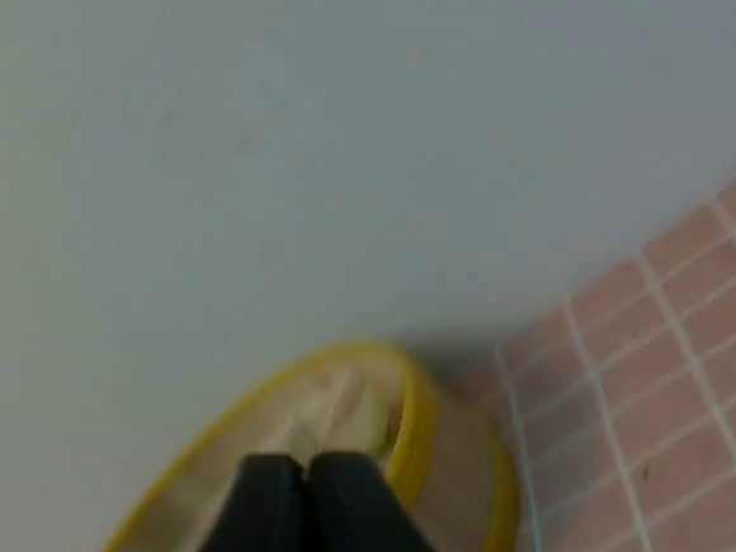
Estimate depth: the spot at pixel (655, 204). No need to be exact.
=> 64 cm.
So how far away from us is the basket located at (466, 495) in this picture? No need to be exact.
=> 52 cm.
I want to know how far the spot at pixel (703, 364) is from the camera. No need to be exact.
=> 54 cm.
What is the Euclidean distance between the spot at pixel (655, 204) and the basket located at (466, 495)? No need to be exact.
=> 21 cm.
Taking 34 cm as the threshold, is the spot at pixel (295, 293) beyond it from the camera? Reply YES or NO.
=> YES.
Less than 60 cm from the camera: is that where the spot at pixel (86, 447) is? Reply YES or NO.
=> NO.
